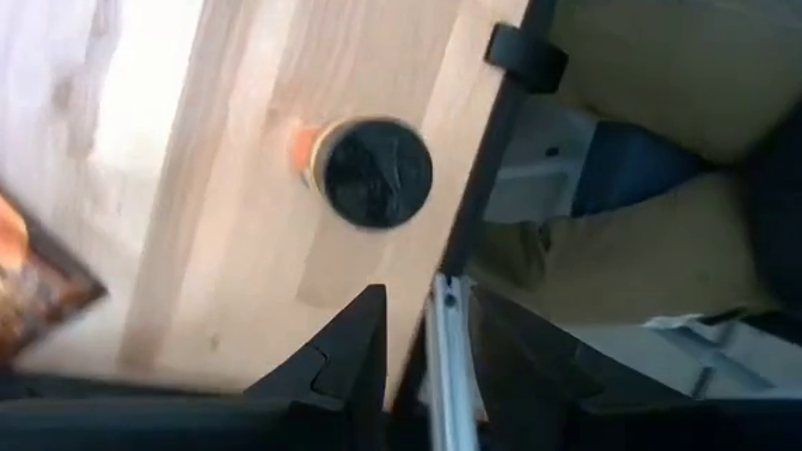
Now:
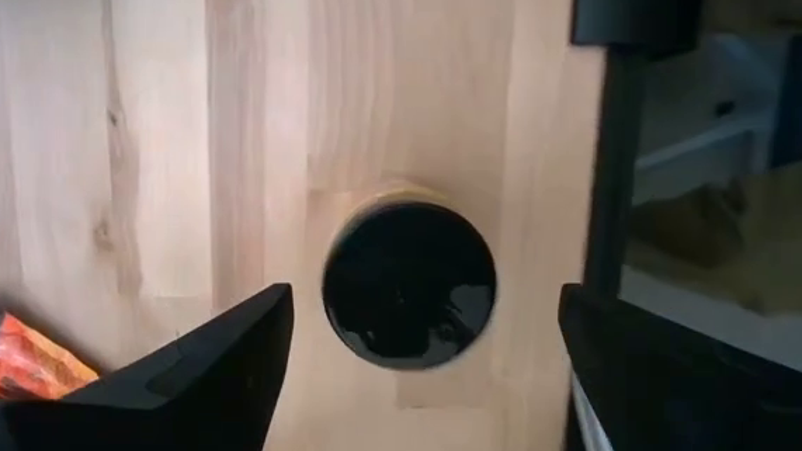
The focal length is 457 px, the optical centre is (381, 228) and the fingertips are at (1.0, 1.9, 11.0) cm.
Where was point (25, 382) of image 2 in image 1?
out of view
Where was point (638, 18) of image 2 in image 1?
[529, 58]
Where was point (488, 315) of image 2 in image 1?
[421, 202]
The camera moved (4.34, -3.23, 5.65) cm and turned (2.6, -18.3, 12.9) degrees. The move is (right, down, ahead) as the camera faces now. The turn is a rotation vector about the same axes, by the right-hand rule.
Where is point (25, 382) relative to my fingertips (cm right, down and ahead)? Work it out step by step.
Same point in image 1: out of view, so can't triangulate
Depth by eye ≈ 22.2 cm
Right of the camera ≈ -17.5 cm
Down from the camera ≈ 7.6 cm
From the fingertips = (right, down, depth) − fingertips = (-17.5, 7.6, 22.2) − (1.0, 1.9, 11.0) = (-18.5, 5.7, 11.2) cm
Between the fingers? no
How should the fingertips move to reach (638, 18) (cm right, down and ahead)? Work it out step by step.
Same point in image 1: (529, 58)
Lens distortion: small, but the parallax is too slight for a reliable depth
Depth by eye ≈ 20.0 cm
Right of the camera ≈ 11.4 cm
Down from the camera ≈ -9.3 cm
From the fingertips = (right, down, depth) − fingertips = (11.4, -9.3, 20.0) − (1.0, 1.9, 11.0) = (10.4, -11.2, 9.0) cm
Between the fingers? no
